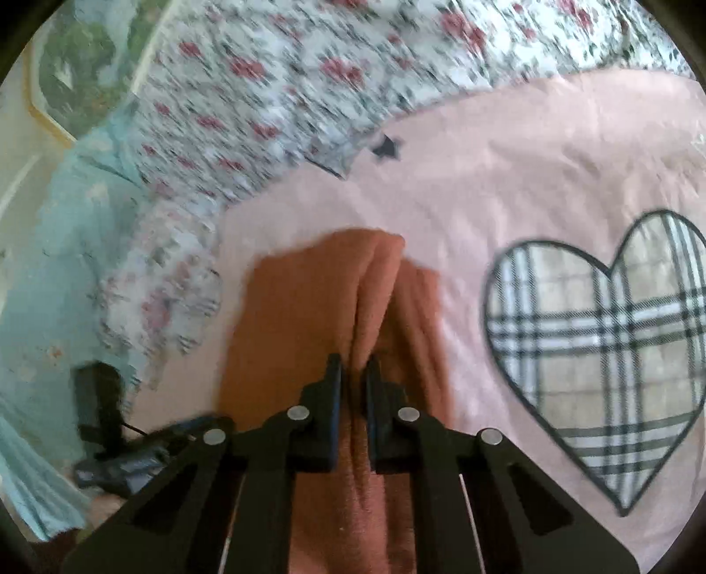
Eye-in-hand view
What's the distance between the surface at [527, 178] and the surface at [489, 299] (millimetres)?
approx 109 mm
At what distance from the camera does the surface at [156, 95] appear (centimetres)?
It's about 27.5 cm away.
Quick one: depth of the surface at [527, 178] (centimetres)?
I'd estimate 17.6 cm.
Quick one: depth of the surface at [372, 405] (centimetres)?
8.5 cm, roughly.
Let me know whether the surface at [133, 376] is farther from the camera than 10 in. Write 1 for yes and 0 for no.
1
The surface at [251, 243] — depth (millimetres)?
398 mm.
